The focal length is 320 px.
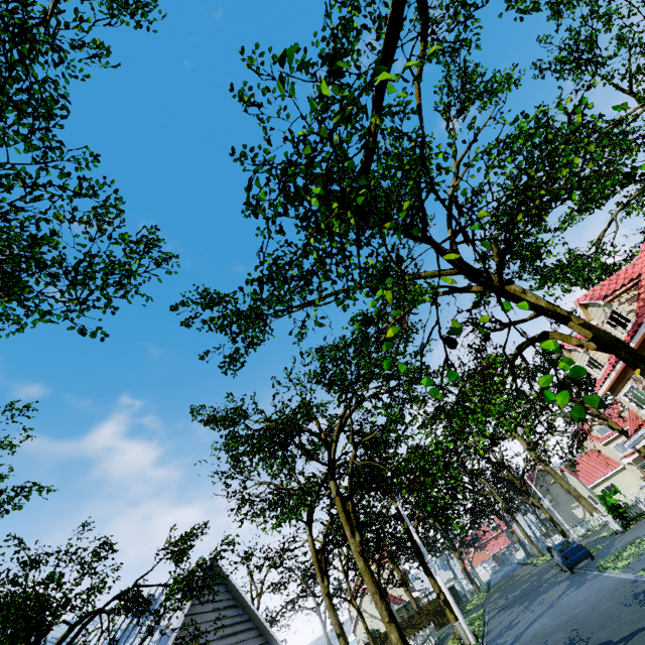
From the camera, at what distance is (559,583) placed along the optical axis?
19.5 meters

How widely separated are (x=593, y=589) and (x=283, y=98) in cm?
2163

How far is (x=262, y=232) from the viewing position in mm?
6387

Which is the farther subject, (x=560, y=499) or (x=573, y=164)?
(x=560, y=499)

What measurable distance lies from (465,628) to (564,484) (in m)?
33.2

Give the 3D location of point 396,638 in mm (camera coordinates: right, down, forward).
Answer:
(2654, 11320, 11555)

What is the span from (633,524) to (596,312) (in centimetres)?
1600

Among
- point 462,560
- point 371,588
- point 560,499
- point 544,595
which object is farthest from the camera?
point 560,499

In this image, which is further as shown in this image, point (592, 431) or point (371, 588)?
point (592, 431)

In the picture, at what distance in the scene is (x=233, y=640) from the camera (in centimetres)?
1096

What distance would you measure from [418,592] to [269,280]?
54.7 meters

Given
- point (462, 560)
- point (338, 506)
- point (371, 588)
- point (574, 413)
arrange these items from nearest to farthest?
point (574, 413), point (371, 588), point (338, 506), point (462, 560)

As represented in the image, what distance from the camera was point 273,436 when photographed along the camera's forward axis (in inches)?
570

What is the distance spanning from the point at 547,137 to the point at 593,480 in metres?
54.6

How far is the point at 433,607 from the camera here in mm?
36156

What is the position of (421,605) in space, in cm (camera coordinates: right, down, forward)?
(1486, 4232, 4828)

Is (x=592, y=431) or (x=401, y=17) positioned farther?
(x=592, y=431)

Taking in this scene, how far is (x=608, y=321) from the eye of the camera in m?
17.5

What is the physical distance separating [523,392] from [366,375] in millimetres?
8760

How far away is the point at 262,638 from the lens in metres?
12.2

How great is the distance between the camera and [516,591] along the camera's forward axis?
27.3 m

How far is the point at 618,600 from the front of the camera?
1082cm

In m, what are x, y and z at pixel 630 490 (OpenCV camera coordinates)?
(38.96, 21.24, 40.81)
